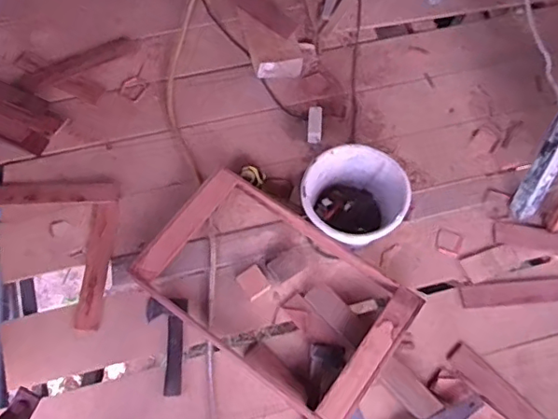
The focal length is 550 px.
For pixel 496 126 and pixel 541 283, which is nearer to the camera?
pixel 541 283

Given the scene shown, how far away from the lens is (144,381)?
1.496 m

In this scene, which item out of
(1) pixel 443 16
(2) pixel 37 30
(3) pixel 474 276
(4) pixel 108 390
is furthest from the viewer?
(1) pixel 443 16

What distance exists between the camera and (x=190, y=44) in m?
1.993

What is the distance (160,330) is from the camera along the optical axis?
5.065ft

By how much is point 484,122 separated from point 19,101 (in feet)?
5.173

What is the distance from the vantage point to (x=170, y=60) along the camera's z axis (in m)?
1.959

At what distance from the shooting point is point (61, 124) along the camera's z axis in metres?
1.781

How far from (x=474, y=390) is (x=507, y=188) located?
25.38 inches

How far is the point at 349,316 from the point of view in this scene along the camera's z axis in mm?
1576

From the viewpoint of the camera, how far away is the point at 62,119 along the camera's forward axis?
5.873ft

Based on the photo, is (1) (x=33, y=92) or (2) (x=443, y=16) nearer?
(1) (x=33, y=92)

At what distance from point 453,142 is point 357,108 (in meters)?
0.330

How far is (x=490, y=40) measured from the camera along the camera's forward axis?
2.139 meters

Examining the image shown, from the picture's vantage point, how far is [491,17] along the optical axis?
2174 mm

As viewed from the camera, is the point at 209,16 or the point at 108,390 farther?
the point at 209,16

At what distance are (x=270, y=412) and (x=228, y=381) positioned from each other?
0.138 m

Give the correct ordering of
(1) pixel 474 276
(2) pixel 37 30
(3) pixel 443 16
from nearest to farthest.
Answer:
(1) pixel 474 276 → (2) pixel 37 30 → (3) pixel 443 16

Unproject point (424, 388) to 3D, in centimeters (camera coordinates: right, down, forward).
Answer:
(39.0, 48.8, 155.7)

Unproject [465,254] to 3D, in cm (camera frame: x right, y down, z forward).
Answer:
(55.1, 13.5, 173.5)

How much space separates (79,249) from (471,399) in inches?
46.42

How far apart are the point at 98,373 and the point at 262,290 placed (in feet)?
1.702

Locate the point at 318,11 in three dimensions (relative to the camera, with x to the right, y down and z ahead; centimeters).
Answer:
(14.2, -73.6, 210.6)
